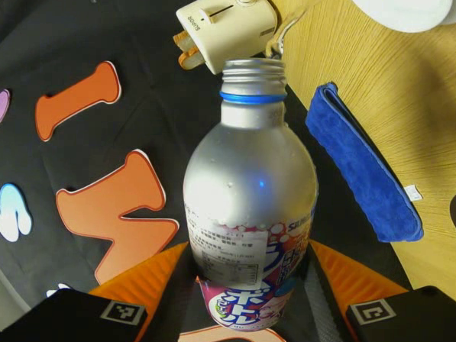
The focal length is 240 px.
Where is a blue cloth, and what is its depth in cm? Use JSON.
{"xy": [334, 127], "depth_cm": 45.5}
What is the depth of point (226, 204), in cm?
8.7
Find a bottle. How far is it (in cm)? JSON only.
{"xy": [249, 180], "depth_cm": 8.7}
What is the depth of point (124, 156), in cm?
55.0
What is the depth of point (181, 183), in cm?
57.0
